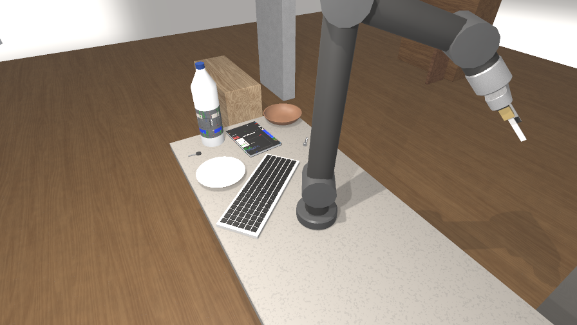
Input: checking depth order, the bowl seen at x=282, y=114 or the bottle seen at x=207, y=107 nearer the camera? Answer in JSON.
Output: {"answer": "bottle"}
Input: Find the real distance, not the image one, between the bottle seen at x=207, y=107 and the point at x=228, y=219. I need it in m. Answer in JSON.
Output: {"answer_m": 0.43}
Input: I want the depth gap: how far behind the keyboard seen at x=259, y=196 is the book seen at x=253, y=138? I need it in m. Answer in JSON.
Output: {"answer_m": 0.26}
